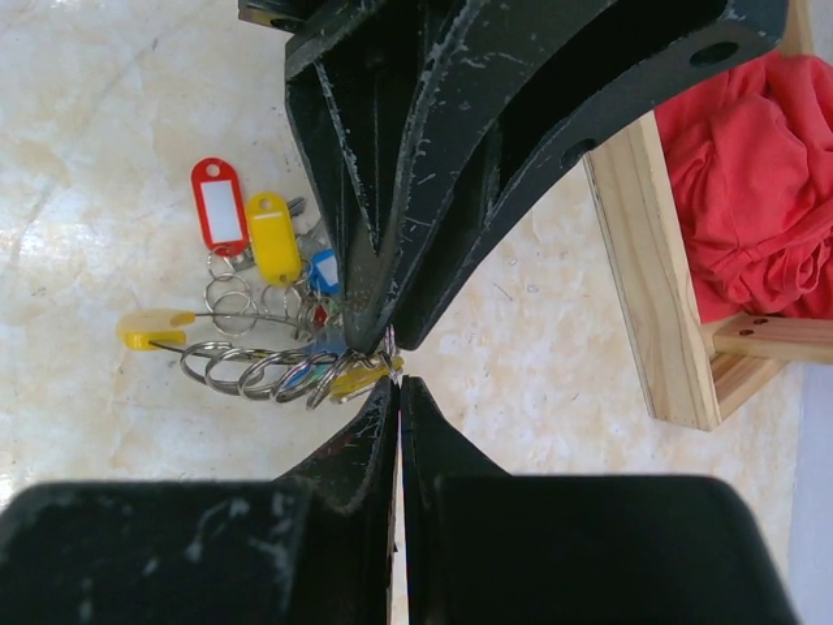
If the camera image were accidentally flipped horizontally twice, which side of the gripper would the red tag at 218,195 be on, left or right?
(A) left
(B) right
Answer:
(A) left
Splitting the image down the middle, would the left piece hold less or more of the red cloth at 747,136 than the right piece?
(A) less
(B) more
Answer:
(A) less
